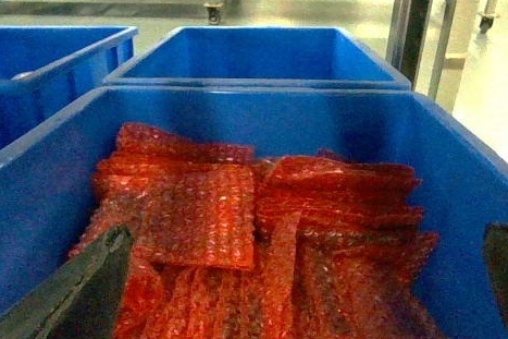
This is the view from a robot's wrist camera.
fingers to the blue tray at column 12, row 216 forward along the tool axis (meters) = 0.148
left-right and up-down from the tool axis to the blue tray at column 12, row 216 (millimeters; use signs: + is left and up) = 181, -116
